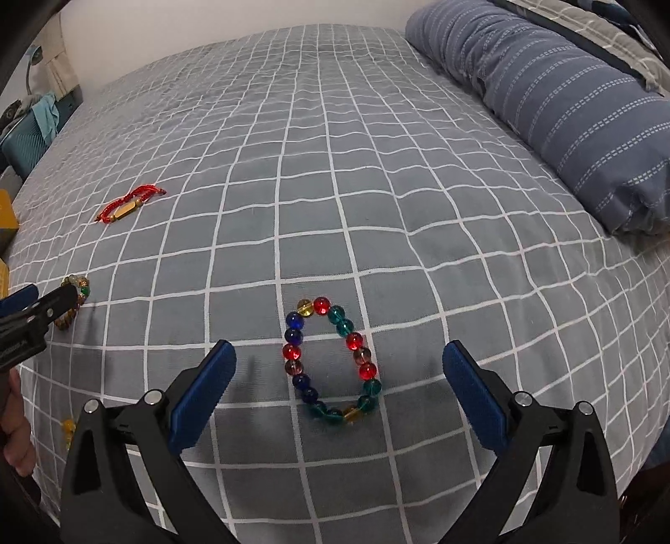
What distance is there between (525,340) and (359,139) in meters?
0.256

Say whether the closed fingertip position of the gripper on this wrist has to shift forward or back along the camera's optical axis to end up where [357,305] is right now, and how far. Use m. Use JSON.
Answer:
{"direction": "forward", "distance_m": 0.027}

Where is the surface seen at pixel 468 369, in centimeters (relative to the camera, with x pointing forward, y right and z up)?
(8.7, 4.9, -3.8)

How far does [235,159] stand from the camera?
240mm

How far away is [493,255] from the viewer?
6.93 inches

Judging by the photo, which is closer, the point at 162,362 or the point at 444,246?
the point at 162,362

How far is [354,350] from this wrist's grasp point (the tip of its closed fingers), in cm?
1.7

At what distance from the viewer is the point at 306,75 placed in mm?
425

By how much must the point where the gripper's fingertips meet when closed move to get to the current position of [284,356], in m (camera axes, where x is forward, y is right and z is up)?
(0.012, -0.035, -0.012)

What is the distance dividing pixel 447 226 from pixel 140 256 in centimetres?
25.6

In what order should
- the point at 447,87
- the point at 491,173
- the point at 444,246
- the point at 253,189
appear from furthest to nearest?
the point at 447,87 > the point at 491,173 > the point at 253,189 > the point at 444,246

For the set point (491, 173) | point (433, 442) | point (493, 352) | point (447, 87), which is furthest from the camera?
point (447, 87)

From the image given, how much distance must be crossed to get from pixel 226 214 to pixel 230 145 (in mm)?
129

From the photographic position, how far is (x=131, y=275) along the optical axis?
158 millimetres

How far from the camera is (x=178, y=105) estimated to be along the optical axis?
373mm

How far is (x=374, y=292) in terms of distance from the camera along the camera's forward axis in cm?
16.1

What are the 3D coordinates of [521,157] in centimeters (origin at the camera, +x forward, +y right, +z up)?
(26.6, 24.7, 15.9)

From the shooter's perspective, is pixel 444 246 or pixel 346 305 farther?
pixel 444 246

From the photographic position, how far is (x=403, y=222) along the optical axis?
7.74 inches

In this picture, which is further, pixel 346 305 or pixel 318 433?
pixel 346 305

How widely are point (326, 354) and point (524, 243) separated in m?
0.184

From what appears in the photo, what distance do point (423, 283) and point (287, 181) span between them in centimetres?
14.6

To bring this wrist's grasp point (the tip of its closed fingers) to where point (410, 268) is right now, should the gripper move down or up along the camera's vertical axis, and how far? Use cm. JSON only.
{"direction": "up", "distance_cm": 4.0}

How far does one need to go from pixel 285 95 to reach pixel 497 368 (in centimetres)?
47.0

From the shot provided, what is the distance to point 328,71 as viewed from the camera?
44.1 cm

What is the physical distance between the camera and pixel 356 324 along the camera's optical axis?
0.150m

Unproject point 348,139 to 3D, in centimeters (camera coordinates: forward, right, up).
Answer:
(26.3, 0.7, 15.0)
